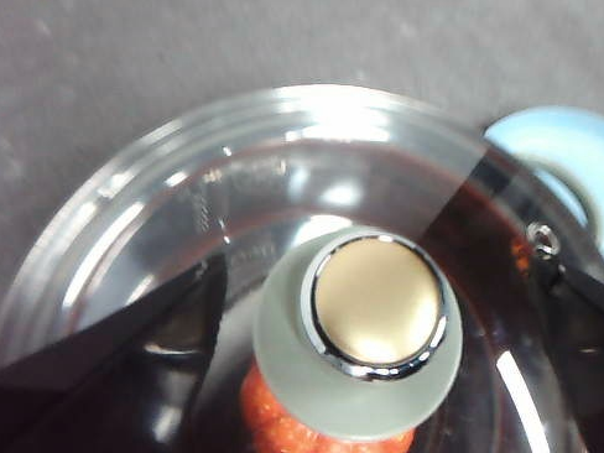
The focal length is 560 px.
- Determine if the end effector, advanced 20cm along its pointing direction, would still be short of the lid at (291, 180).
- no
- what in-plane offset gets the end effector aligned with the orange pumpkin at (277, 433) in the wrist cam view
Use a full sentence.
- Aiming the tool tip at the orange pumpkin at (277, 433) without moving forward requires 4.2cm left and 12.0cm down.
- how much do i slide the jaws over and up or down so they're lined up on the pale round knob at (376, 291)
Use a full sentence.
- Lining up the fingers on the pale round knob at (376, 291) means moving them 0.1cm left and 2.7cm down.
- Is the pale round knob at (376, 291) beyond where the jaws end up after a 1cm advance along their pointing direction?
- yes
